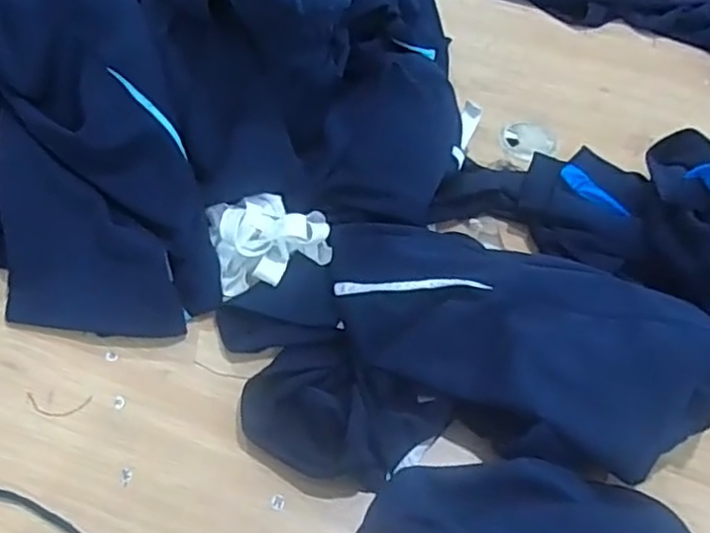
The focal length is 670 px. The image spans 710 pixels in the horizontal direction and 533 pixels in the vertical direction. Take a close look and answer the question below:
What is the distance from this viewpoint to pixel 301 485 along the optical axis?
0.513 metres

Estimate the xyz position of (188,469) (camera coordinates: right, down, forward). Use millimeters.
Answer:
(-129, 157, 518)

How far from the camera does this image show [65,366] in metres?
0.561

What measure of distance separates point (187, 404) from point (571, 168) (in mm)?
426

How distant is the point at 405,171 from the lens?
2.108ft

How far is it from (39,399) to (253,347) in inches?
7.02

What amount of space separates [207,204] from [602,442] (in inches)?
14.87

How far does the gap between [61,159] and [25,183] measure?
1.57 inches

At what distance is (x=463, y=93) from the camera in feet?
2.655

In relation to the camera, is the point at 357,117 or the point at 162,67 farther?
the point at 357,117

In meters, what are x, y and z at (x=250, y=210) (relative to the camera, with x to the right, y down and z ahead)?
(-0.095, -0.050, 0.604)

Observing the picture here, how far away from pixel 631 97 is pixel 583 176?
0.199 meters

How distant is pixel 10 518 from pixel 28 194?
260mm

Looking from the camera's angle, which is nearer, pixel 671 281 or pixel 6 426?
pixel 6 426

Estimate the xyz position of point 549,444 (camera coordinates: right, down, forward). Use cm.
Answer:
(14.1, 12.9, 49.7)

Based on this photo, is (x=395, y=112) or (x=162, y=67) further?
(x=395, y=112)

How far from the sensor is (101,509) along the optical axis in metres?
0.489

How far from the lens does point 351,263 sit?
1.936 feet

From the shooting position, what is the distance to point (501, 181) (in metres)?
0.684

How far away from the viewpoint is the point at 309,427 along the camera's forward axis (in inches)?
20.90

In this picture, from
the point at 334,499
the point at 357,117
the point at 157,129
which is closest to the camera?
the point at 334,499

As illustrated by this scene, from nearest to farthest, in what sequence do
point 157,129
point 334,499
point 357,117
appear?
1. point 334,499
2. point 157,129
3. point 357,117

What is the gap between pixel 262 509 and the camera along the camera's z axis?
0.503 meters
